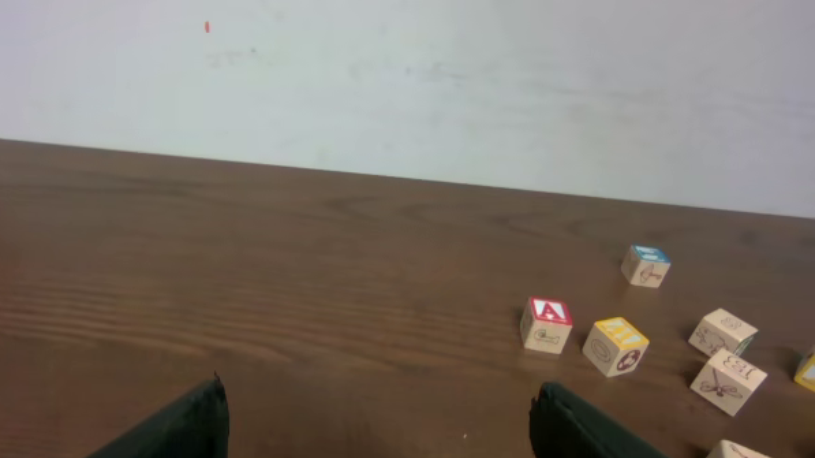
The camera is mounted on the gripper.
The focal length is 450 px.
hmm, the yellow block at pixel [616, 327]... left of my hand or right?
Right

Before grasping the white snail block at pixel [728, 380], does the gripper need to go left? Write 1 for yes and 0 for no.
0

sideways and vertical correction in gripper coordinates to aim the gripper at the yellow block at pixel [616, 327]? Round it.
0.18 meters to the right / 0.13 meters down

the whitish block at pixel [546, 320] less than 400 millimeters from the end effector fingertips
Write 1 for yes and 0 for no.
1

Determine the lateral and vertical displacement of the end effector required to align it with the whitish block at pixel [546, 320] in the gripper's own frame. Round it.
0.13 meters to the right / 0.13 meters down

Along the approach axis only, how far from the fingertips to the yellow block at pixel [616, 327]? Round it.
0.21 meters

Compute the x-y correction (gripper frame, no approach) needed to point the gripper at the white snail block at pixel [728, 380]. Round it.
0.24 meters to the right / 0.15 meters down

